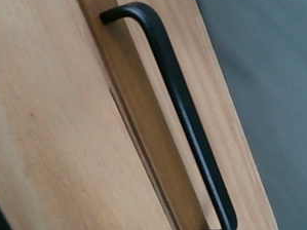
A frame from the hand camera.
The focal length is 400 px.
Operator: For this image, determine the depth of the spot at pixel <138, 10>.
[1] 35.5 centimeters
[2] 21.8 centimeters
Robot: [2]
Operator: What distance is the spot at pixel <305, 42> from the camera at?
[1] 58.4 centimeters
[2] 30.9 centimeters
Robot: [2]
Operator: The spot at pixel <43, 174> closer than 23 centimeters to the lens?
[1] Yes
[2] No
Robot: [1]
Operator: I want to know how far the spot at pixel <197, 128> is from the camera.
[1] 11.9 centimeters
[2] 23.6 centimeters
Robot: [2]
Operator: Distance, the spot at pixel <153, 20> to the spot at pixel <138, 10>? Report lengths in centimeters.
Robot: 0.9 centimeters
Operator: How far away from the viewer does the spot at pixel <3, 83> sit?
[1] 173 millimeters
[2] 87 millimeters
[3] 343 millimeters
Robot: [1]
